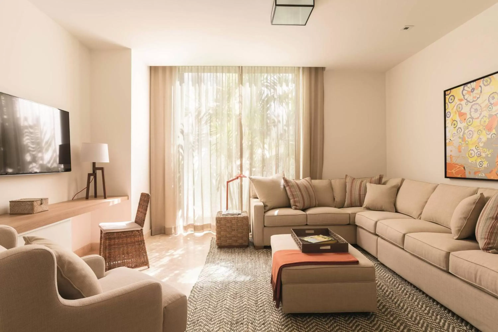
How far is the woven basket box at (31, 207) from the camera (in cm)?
257.0
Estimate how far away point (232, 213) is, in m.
4.164
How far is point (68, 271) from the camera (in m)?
1.238
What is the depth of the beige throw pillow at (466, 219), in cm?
244.7
